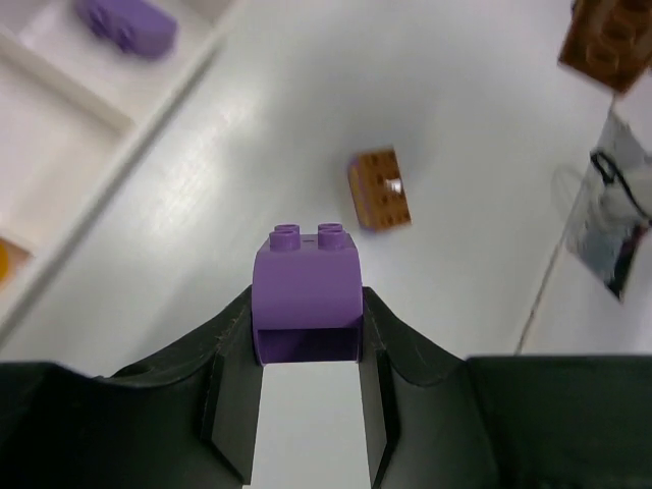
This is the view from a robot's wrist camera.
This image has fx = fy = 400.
> what is distance between pixel <438, 336> and the white worktop at <458, 123>
(Unit: inches) Tell me briefly.
My estimate is 8.0 in.
> The white worktop at <458, 123> and pixel <541, 54>: which is further from the camera? Tell me briefly.
I'd go with pixel <541, 54>.
> I want the one farther from the camera, pixel <239, 247> or pixel <555, 99>. Tell me briefly.
Pixel <555, 99>, it's more distant.
> How far away does pixel <199, 83> sit from the point where this was shot, in inches? Tell me briefly.
10.9 in, roughly.
> Which object, pixel <438, 336> or pixel <613, 269>, has more distance to the camera? Tell me briefly.
Pixel <613, 269>, it's more distant.
> What's the depth to pixel <261, 435>, in inches? Tell me briefly.
Pixel <261, 435> sits about 11.1 in away.
> What is the direct line distance between pixel <541, 54> and pixel <555, 99>, in inches? Tell me briefly.
About 2.1 in.
